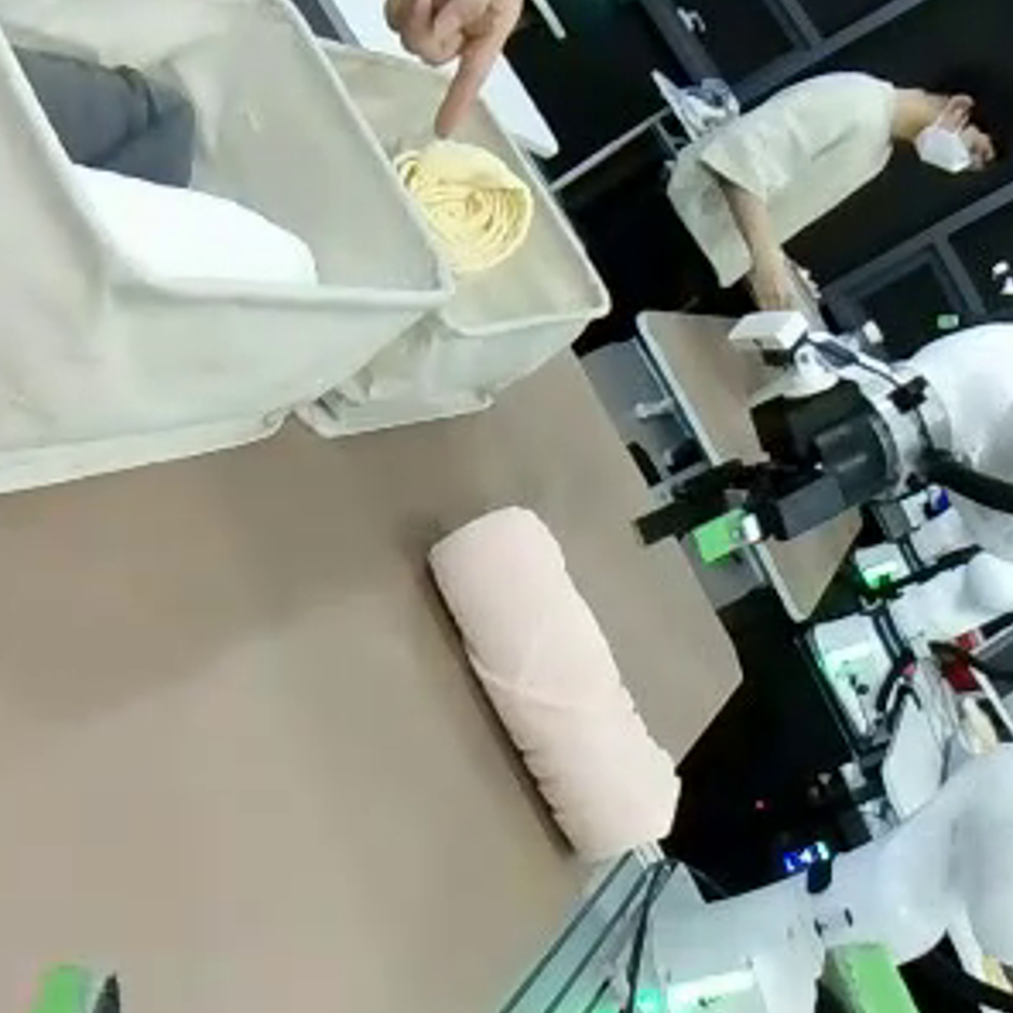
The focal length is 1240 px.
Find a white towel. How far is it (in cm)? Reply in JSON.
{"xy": [203, 234], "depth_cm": 54.8}
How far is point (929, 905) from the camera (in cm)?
97.2
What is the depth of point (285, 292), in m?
0.463
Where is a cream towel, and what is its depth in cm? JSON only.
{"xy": [549, 679], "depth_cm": 71.2}
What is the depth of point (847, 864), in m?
1.026
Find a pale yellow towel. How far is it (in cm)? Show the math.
Position in the image: (463, 207)
Endpoints: (426, 224), (512, 174)
Span in pixels = √((512 - 426)² + (224 - 174)²) = 99 px
True span ≈ 5.5 cm
Depth = focal length · true span / span in pixels = 1240 · 5.5 / 99 = 68.9 cm
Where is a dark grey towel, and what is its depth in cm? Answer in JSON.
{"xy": [114, 114], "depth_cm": 54.0}
